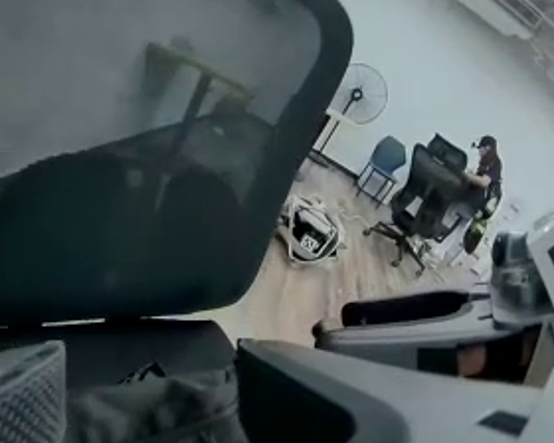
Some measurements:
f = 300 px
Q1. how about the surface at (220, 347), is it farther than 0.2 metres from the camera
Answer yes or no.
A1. Yes.

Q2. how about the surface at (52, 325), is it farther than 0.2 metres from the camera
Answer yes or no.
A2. Yes.

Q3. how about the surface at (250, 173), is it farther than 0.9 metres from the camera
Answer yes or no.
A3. No.

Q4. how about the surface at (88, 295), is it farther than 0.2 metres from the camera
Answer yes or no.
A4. Yes.

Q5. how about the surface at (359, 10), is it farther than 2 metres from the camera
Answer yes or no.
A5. Yes.

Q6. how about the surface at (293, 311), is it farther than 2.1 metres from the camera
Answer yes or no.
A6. No.

